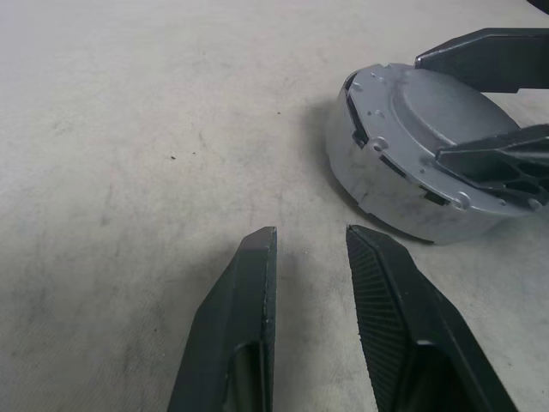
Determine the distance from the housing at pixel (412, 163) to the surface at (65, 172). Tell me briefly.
About 0.132 m.
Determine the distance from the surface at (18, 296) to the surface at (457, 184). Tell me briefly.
About 0.149 m.
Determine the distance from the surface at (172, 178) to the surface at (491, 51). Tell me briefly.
About 0.153 m.
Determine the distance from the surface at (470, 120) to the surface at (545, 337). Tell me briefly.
About 0.091 m.
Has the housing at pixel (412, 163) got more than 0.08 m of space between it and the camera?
Yes.
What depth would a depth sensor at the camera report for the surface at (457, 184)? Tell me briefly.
It's roughly 0.122 m from the lens.
